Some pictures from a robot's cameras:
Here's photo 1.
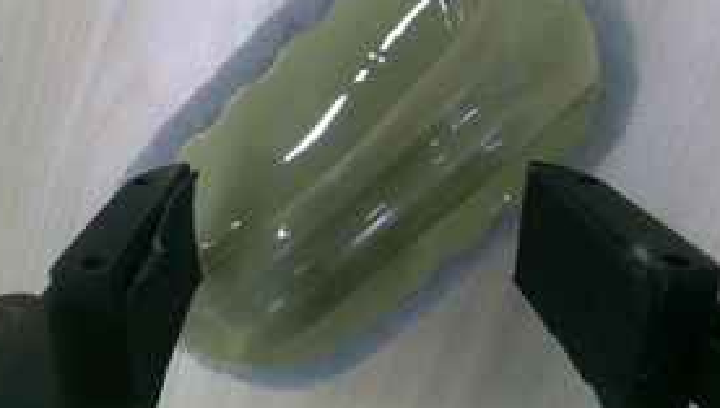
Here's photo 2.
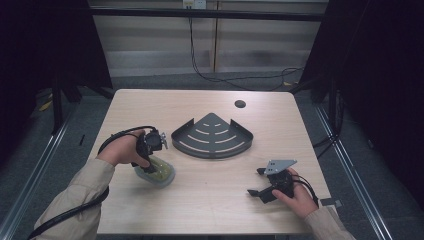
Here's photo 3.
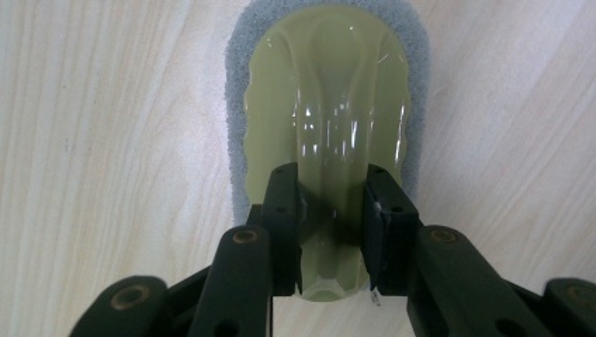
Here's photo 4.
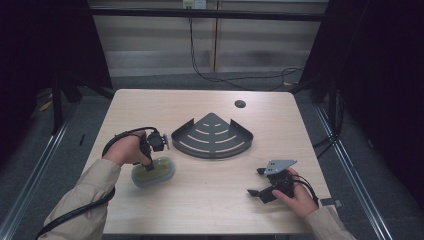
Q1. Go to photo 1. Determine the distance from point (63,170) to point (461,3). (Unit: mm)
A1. 118

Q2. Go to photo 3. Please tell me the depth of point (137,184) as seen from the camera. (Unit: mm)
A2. 153

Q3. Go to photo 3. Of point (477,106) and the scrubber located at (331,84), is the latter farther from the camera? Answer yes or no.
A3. no

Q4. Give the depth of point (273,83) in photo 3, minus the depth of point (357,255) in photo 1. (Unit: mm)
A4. -25

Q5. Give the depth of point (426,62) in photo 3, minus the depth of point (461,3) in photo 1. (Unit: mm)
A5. 26

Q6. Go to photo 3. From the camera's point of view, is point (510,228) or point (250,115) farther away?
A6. point (510,228)

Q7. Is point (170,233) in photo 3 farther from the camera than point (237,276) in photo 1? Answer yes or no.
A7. yes

